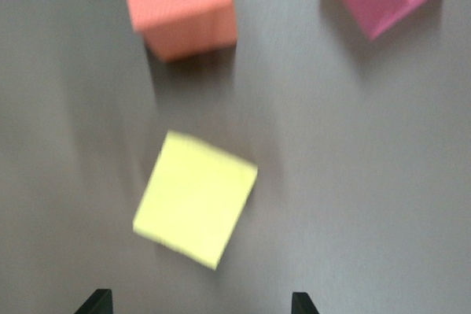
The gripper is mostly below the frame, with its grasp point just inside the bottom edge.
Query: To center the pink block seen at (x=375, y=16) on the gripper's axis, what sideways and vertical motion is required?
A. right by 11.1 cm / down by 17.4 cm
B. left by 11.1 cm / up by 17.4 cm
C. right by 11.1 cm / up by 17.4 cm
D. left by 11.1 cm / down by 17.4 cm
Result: C. right by 11.1 cm / up by 17.4 cm
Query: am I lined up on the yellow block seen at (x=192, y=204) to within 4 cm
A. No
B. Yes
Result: A. No
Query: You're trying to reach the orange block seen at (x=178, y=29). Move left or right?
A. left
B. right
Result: A. left
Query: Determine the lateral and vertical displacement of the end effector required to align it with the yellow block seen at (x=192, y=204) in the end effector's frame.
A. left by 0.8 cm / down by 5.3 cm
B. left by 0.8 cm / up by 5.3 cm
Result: B. left by 0.8 cm / up by 5.3 cm
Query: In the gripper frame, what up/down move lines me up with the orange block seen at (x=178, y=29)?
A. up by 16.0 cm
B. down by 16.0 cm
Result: A. up by 16.0 cm
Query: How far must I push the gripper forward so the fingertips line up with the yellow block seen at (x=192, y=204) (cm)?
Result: 2.6 cm
